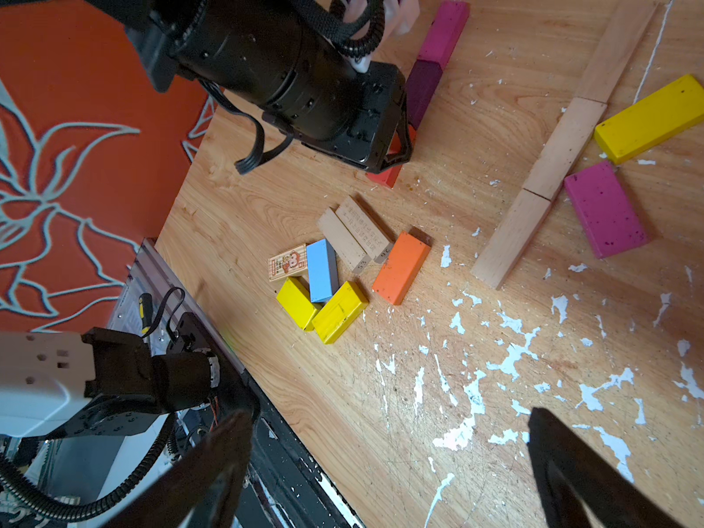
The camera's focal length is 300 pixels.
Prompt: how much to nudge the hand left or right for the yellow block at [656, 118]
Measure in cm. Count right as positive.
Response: +18

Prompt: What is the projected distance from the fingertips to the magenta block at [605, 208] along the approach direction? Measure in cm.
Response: 14

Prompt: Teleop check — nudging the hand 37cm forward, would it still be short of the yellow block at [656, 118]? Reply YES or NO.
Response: NO

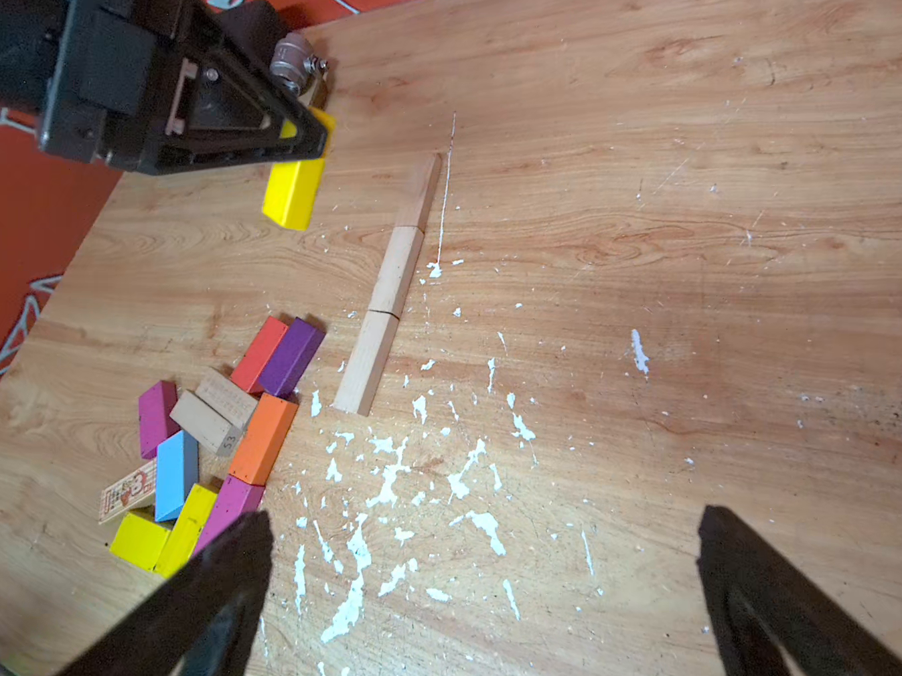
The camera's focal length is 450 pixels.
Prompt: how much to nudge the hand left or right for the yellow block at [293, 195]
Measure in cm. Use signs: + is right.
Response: -12

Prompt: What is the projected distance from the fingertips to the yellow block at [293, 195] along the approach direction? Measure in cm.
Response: 20

